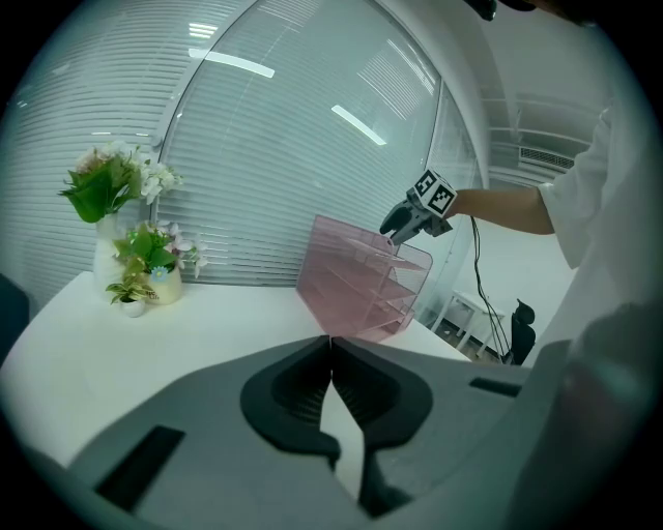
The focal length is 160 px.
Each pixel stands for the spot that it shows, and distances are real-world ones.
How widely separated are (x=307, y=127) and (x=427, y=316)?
99.77 inches

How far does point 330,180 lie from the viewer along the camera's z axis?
0.522m

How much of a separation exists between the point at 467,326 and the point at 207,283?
3.481 m

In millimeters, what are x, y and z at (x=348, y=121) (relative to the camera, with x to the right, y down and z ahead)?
(62, -526, 461)

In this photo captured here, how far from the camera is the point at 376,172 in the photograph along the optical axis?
616 mm

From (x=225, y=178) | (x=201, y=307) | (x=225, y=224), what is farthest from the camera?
(x=225, y=224)

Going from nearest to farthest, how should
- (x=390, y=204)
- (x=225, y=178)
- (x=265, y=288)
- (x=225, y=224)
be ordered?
(x=225, y=178)
(x=225, y=224)
(x=265, y=288)
(x=390, y=204)

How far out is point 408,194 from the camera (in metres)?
0.344

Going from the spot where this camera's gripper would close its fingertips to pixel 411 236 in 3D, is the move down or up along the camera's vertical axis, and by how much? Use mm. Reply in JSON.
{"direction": "up", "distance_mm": 118}

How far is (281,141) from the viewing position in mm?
386

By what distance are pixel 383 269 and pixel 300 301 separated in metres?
0.323

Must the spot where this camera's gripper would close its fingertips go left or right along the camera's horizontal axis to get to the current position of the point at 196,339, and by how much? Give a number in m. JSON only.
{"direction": "left", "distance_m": 0.282}

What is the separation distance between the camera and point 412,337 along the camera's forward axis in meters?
0.495

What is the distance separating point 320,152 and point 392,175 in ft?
1.290

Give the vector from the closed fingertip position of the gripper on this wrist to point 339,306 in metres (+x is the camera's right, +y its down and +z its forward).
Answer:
(0.011, 0.059, 0.276)

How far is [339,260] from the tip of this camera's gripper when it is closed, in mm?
301

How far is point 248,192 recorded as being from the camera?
0.395m

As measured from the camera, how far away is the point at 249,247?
45.5 cm

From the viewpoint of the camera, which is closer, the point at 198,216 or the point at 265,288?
the point at 198,216

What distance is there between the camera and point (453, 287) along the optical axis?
94.17 inches

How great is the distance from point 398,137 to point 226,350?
3.331 feet

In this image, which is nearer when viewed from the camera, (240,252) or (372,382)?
(372,382)

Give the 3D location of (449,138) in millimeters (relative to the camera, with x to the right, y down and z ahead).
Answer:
(964, -1027, 894)

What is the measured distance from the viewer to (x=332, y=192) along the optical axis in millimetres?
542

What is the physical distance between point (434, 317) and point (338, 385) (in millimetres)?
3007

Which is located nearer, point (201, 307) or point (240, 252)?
point (201, 307)

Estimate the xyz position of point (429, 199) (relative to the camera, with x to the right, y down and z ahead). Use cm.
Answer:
(20.0, -13.1, 27.8)
